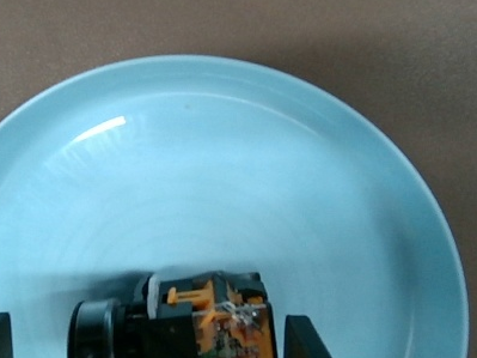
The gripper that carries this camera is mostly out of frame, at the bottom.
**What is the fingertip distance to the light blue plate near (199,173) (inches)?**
Estimated at 2.5 inches.

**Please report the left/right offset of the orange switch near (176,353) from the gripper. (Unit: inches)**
0.4 inches right, more or less.

